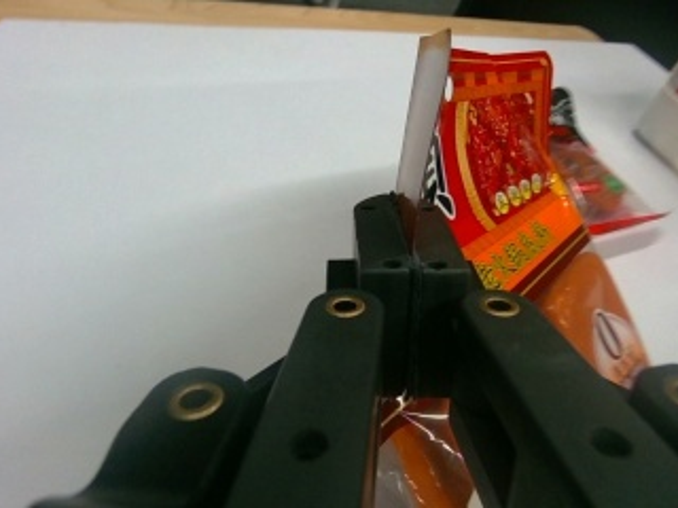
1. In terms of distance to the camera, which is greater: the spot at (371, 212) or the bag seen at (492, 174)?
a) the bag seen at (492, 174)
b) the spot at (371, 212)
a) the bag seen at (492, 174)
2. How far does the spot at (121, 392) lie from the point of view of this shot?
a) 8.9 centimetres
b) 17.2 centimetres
b) 17.2 centimetres
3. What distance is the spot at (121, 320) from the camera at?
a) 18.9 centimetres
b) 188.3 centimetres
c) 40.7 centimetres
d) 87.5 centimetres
a) 18.9 centimetres
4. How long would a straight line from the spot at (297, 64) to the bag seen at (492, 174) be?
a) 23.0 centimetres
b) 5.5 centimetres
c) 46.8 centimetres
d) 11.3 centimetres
a) 23.0 centimetres
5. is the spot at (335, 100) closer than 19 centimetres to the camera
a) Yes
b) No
b) No
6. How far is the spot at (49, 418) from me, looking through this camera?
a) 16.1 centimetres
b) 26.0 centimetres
a) 16.1 centimetres
